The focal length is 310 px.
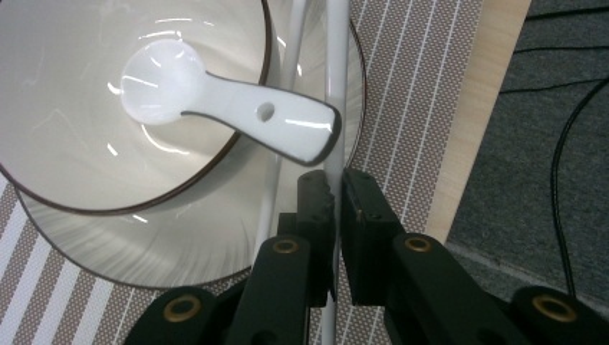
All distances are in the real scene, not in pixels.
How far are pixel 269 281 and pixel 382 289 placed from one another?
32 mm

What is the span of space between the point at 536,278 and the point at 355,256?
33.67 inches

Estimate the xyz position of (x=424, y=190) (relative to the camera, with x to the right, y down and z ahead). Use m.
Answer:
(0.063, 0.009, 0.162)

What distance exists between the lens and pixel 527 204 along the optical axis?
74.2cm

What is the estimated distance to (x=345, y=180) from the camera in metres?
0.091

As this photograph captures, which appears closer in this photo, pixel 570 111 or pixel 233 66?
pixel 233 66

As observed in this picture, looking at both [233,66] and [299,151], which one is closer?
[299,151]

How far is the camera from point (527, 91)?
2.576 ft

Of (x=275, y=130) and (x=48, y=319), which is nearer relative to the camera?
(x=275, y=130)

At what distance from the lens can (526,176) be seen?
753mm

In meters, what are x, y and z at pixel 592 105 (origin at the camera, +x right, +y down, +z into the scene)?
(0.710, -0.165, 0.764)

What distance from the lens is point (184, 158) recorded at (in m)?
0.158

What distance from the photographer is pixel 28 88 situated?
128 millimetres

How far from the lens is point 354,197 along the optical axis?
0.275ft

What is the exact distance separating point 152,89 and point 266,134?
0.311 feet

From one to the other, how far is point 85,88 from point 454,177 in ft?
0.654

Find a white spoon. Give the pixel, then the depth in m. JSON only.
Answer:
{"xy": [237, 108], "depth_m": 0.094}

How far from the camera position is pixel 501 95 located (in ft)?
2.592
